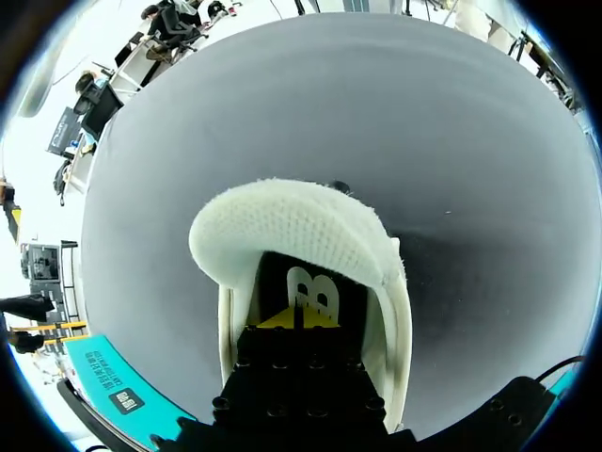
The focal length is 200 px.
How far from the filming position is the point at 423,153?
131 millimetres

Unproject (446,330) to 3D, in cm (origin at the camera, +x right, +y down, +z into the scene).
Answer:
(11.7, 7.9, 11.2)

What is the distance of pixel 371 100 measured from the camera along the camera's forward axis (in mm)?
146

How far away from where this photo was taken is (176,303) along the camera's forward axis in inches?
7.08

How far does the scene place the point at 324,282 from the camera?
9.8 centimetres

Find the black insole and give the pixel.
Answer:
(352, 306)

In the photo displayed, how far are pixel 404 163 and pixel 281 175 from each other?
10.1 centimetres

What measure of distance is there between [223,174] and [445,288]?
0.712ft

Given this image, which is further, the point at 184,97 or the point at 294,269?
the point at 184,97

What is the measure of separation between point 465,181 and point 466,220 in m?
0.034

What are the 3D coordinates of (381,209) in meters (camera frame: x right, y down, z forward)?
(0.060, -0.016, 0.137)

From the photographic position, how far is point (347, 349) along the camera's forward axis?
6.7 cm

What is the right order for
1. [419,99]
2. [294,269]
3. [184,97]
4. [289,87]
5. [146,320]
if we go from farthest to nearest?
1. [184,97]
2. [146,320]
3. [289,87]
4. [419,99]
5. [294,269]

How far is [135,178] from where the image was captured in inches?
9.06

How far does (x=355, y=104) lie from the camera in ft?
0.491

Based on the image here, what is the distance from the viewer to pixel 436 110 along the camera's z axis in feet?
0.421

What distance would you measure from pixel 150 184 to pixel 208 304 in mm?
185

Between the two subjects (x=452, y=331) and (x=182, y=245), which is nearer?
(x=452, y=331)
